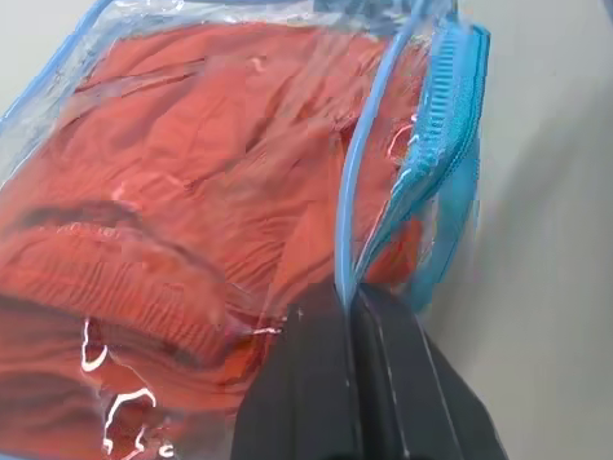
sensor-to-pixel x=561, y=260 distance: 196 millimeters
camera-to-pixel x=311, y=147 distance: 135 millimeters
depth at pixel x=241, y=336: 108 millimeters
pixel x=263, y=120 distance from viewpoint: 146 millimeters
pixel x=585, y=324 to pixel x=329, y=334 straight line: 145 millimeters
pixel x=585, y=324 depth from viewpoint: 178 millimeters
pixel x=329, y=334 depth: 71 millimeters
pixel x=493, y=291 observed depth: 188 millimeters
